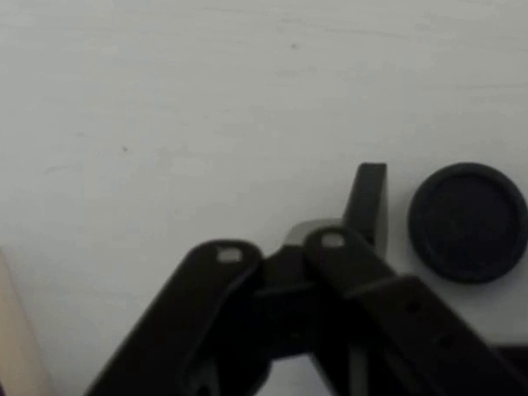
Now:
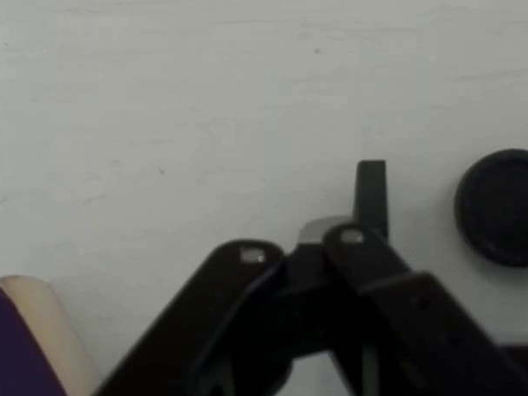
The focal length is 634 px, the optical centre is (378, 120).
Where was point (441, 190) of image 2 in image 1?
[398, 199]
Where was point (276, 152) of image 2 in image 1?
[240, 142]
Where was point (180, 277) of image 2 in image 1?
[129, 257]
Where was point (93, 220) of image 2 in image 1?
[52, 189]
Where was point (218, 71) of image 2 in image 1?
[194, 56]
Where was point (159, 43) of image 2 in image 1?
[140, 23]
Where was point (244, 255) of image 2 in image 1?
on the gripper
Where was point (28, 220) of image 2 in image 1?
out of view
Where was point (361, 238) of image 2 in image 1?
on the gripper
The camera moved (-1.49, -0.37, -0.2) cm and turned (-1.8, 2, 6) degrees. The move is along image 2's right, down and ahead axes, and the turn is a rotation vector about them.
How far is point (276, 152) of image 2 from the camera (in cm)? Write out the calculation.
Same point in image 1: (240, 142)
Lens distortion: small
With the camera's turn undone = (240, 142) rotated by (1.8, -2, -6) degrees = (219, 138)
Disparity in x = 219 − 276 = -57 px
Pixels from centre = 219 − 378 = -159 px
Depth = (focal length × move right − pixels from centre × move ahead) ÷ disparity = (634 × (-1.49) − (-159) × (-0.2)) ÷ (-57) = (-944.66 − 31.8) ÷ (-57) = -976.46 ÷ (-57) = 17.1 cm
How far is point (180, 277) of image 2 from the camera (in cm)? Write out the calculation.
Same point in image 1: (129, 257)
Lens distortion: small
With the camera's turn undone = (129, 257) rotated by (1.8, -2, -6) degrees = (120, 265)
Disparity in x = 120 − 180 = -60 px
Pixels from centre = 120 − 378 = -258 px
Depth = (focal length × move right − pixels from centre × move ahead) ÷ disparity = (634 × (-1.49) − (-258) × (-0.2)) ÷ (-60) = (-944.66 − 51.6) ÷ (-60) = -996.26 ÷ (-60) = 16.6 cm
